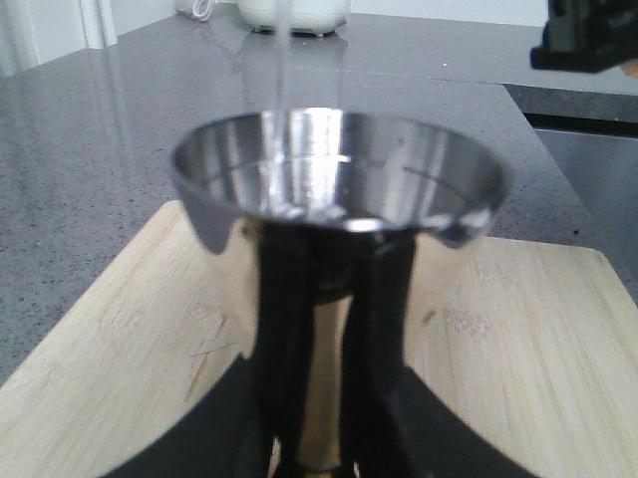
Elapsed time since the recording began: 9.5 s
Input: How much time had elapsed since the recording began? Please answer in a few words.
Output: 9.5 seconds
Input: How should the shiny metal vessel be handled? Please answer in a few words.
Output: Keep it upright and grip gently.
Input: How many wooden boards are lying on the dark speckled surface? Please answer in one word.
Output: One
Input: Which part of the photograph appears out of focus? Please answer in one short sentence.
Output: The items closest to the camera appear blurred.
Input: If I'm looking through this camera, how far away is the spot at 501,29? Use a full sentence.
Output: From the lens, the spot at 501,29 is about 43.3 inches away.
